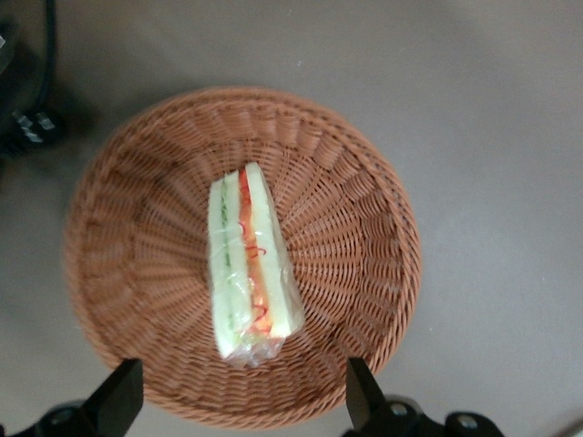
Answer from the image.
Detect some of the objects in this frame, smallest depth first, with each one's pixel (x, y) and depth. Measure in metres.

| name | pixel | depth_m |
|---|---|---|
| wrapped sandwich | [257, 304] | 0.267 |
| brown wicker basket | [136, 229] | 0.305 |

